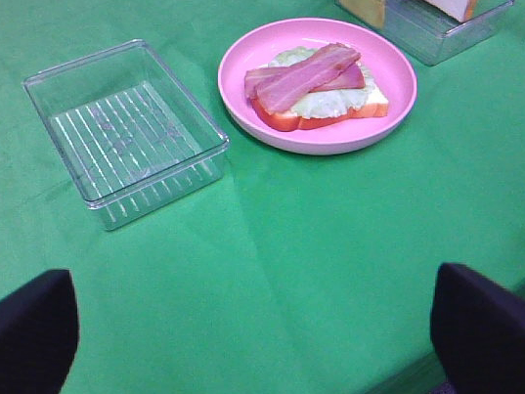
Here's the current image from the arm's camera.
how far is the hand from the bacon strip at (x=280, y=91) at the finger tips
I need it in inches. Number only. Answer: 15.4
